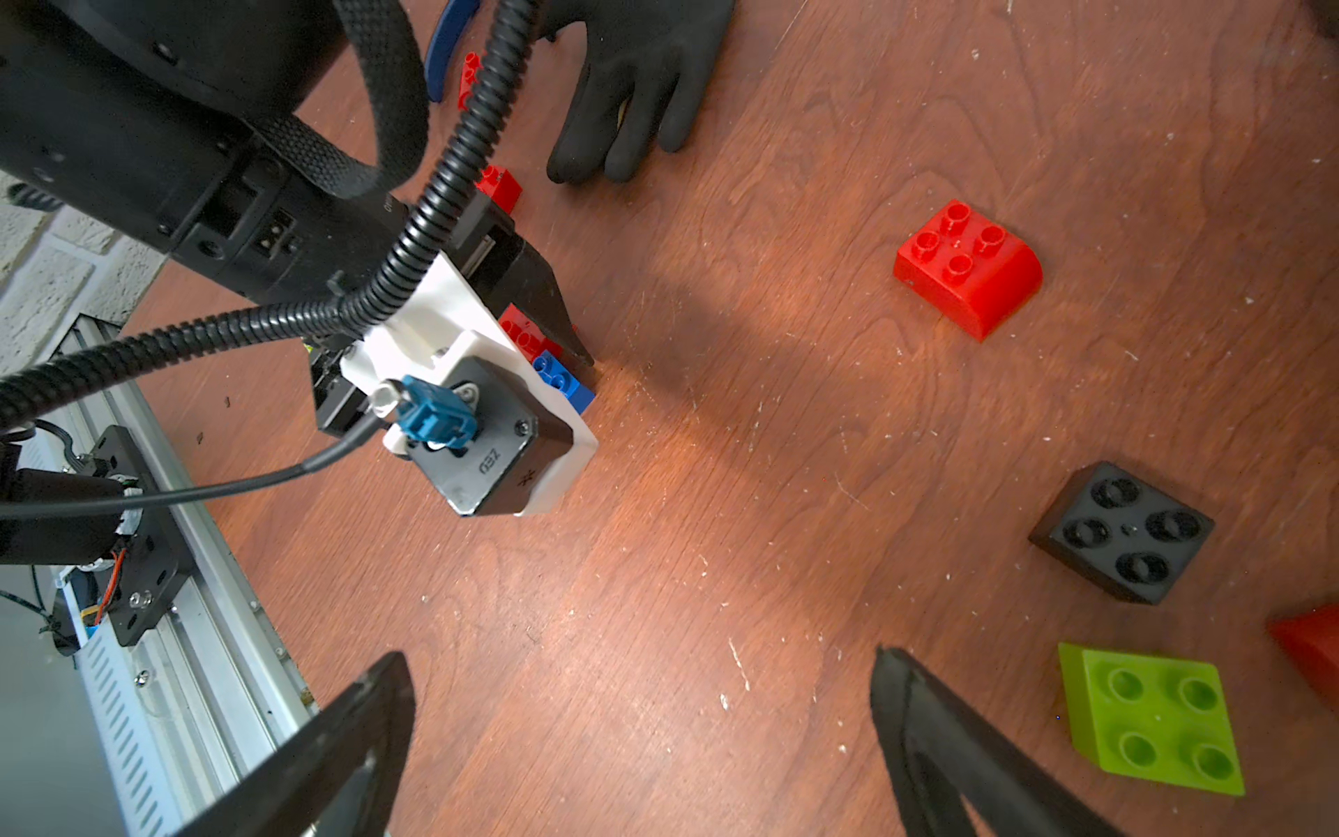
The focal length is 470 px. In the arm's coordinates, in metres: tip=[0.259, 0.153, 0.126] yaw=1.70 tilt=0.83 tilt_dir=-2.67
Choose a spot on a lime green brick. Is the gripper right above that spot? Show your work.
Lime green brick: at (1151, 727)
Going straight down, the gripper lands at: (742, 622)
Offset right in the picture ≈ 0.121 m
Offset up in the picture ≈ -0.020 m
Picture right, in the arm's axes = (cos(yaw), sin(yaw)) = (cos(1.70), sin(1.70)) = (-0.129, 0.992)
Picture up, in the arm's axes = (-sin(yaw), cos(yaw)) = (-0.992, -0.129)
Move = offset right × picture right + offset up × picture up = 0.121 × (-0.129, 0.992) + (-0.020) × (-0.992, -0.129) = (0.004, 0.123) m
New position = tip + move = (0.259, 0.153) + (0.004, 0.123) = (0.263, 0.276) m
Distance to move = √(0.004² + 0.123²) = 0.123 m
Lined up (within 0.02 m)? 0.123 ≥ 0.02, so no
